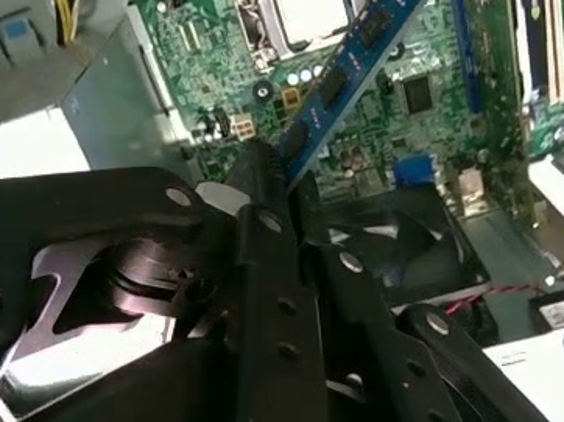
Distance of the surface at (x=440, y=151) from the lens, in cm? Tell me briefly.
Relative to the camera, the surface at (x=440, y=151) sits at a depth of 37.6 centimeters.
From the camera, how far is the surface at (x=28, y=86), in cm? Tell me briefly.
The camera is separated from the surface at (x=28, y=86) by 25.0 centimeters.
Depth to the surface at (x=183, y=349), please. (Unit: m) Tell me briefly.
From the viewpoint of this photo, the surface at (x=183, y=349) is 0.088 meters away.
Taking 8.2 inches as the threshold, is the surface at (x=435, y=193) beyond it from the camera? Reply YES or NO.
YES
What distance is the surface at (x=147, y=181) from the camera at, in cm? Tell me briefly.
The camera sees the surface at (x=147, y=181) at a depth of 11.5 centimeters.
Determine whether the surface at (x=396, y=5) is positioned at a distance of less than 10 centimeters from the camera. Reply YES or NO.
NO
